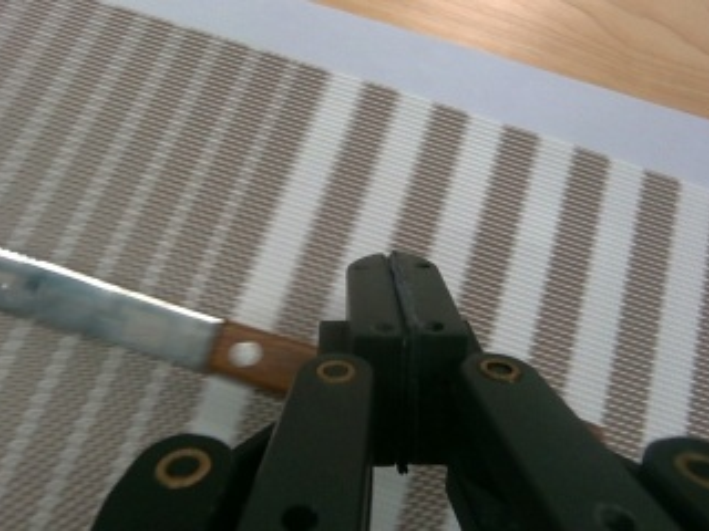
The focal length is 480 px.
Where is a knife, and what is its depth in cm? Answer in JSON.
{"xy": [85, 302], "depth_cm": 12.6}
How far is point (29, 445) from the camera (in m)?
0.117
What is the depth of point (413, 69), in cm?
15.7
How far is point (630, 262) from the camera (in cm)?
14.2
